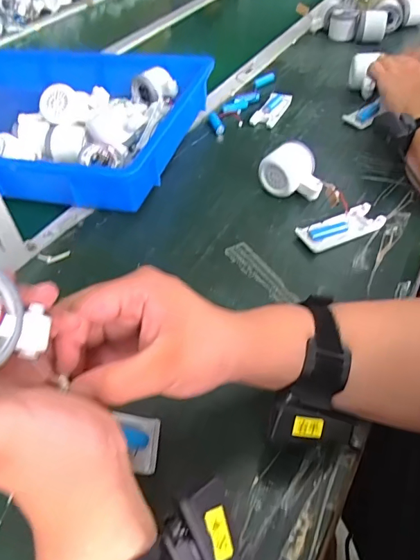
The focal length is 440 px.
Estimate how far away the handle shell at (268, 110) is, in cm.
76.2
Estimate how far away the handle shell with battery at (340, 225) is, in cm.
53.7
